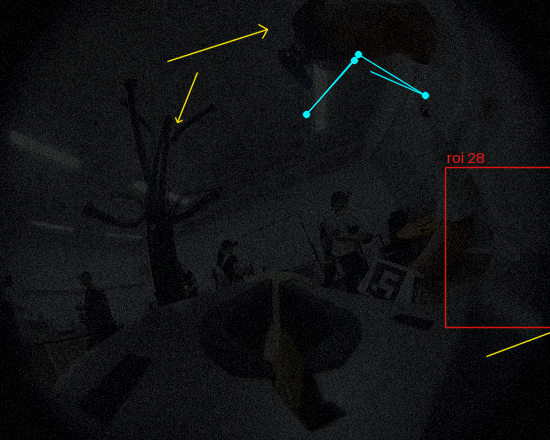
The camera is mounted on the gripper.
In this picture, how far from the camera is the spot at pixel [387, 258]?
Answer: About 2.35 m
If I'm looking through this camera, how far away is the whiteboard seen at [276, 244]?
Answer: About 2.35 m
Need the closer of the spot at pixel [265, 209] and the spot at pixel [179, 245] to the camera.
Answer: The spot at pixel [265, 209]
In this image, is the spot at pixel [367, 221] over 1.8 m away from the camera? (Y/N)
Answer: Y
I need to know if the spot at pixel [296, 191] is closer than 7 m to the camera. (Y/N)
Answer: Y
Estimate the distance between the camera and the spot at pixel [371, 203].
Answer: About 2.68 m
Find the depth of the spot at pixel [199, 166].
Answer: About 2.86 m
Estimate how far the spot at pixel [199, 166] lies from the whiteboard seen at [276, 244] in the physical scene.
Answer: About 2.63 m
